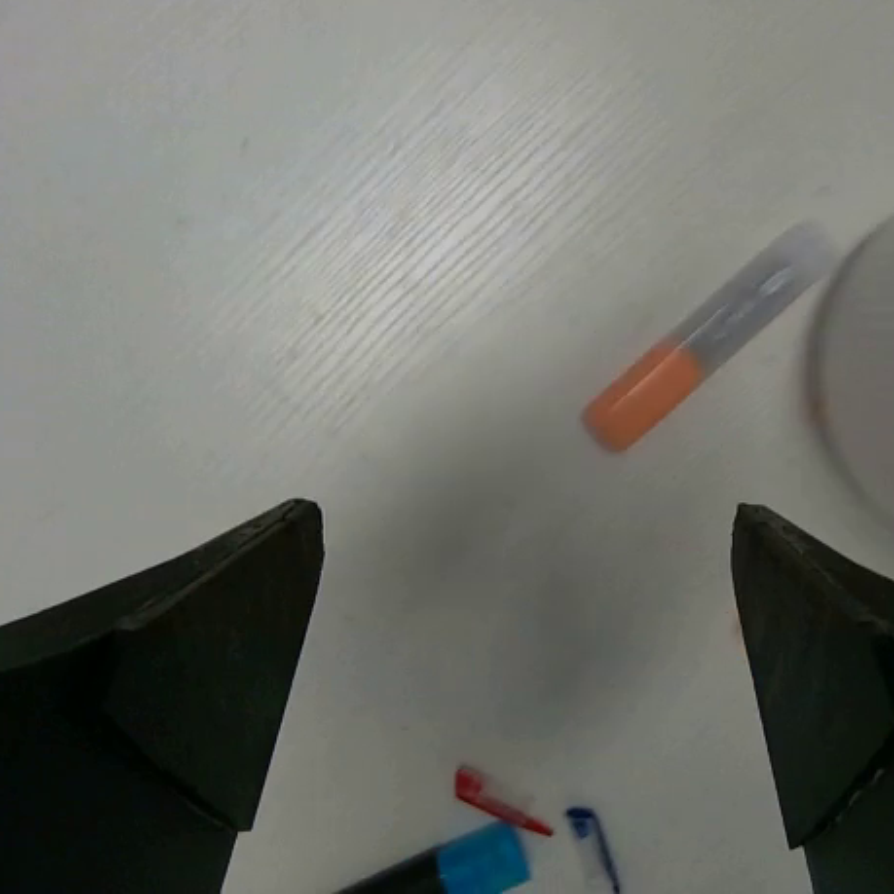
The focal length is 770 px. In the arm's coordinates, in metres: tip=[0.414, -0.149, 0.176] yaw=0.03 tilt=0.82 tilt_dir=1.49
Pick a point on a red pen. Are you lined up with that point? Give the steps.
Red pen: at (480, 791)
Going straight down, the gripper lands at: (493, 449)
Gap right in the picture ≈ -0.006 m
Gap up in the picture ≈ -0.147 m
Picture right, in the arm's axes = (cos(yaw), sin(yaw)) = (cos(0.03), sin(0.03)) = (1.000, 0.030)
Picture up, in the arm's axes = (-sin(yaw), cos(yaw)) = (-0.030, 1.000)
Move = gap right × picture right + gap up × picture up = -0.006 × (1.000, 0.030) + (-0.147) × (-0.030, 1.000) = (-0.002, -0.147) m
Goal = tip + move = (0.414, -0.149) + (-0.002, -0.147) = (0.412, -0.296) m
Distance to move = √((-0.002)² + (-0.147)²) = 0.147 m
Lined up (within 0.02 m)? 0.147 ≥ 0.02, so no
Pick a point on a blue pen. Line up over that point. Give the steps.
Blue pen: at (593, 844)
Going straight down, the gripper lands at: (493, 449)
Gap right in the picture ≈ 0.043 m
Gap up in the picture ≈ -0.175 m
Picture right, in the arm's axes = (cos(yaw), sin(yaw)) = (cos(0.03), sin(0.03)) = (1.000, 0.030)
Picture up, in the arm's axes = (-sin(yaw), cos(yaw)) = (-0.030, 1.000)
Move = gap right × picture right + gap up × picture up = 0.043 × (1.000, 0.030) + (-0.175) × (-0.030, 1.000) = (0.048, -0.174) m
Goal = tip + move = (0.414, -0.149) + (0.048, -0.174) = (0.462, -0.323) m
Distance to move = √(0.048² + (-0.174)²) = 0.180 m
Lined up to begin with (within 0.02 m)? 0.180 ≥ 0.02, so no
